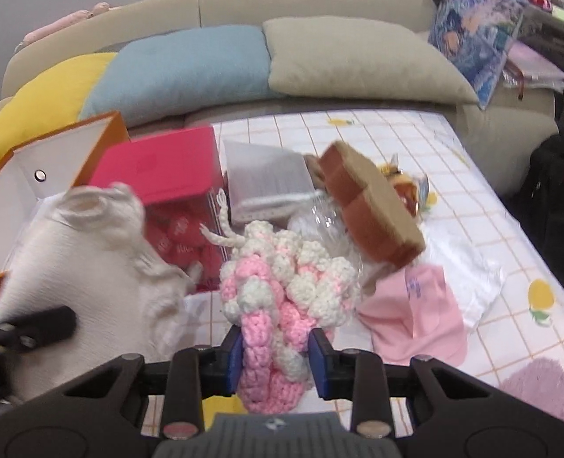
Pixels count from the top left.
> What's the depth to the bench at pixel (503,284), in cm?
Looking through the camera, the bench at pixel (503,284) is about 29 centimeters away.
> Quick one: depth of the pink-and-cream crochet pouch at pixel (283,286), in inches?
The distance between the lens and the pink-and-cream crochet pouch at pixel (283,286) is 6 inches.
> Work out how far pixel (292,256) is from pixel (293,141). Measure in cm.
Straight-line distance, pixel (292,256) to pixel (293,141): 40 centimeters.
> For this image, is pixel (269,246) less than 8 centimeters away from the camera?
nope
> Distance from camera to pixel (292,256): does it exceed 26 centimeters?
nope
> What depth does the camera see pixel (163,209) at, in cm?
Measured from the camera, pixel (163,209) is 25 centimeters away.
